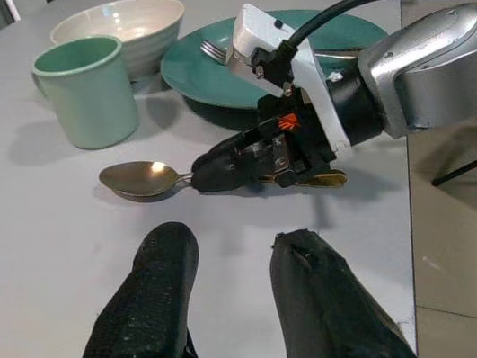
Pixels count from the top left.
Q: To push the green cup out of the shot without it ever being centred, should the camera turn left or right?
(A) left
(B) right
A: B
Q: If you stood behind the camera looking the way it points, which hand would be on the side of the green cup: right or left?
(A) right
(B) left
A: B
